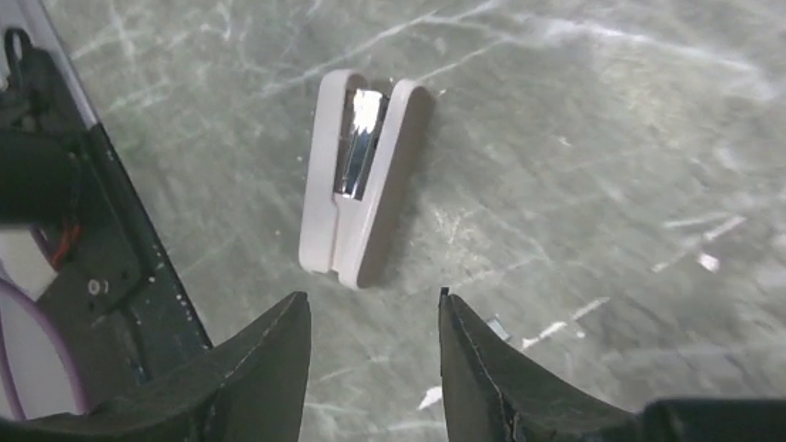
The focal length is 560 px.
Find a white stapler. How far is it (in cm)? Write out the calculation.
Position in the image: (368, 132)
Edge pixels: (343, 283), (377, 91)
Apparent size = √((377 − 343)² + (283 − 91)²) = 195 px
Actual size ≈ 9.4 cm
Depth = focal length × actual size ÷ apparent size = 560 × 9.4 ÷ 195 = 27.0 cm
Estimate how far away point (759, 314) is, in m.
0.22
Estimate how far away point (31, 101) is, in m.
0.40
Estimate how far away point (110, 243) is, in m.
0.37
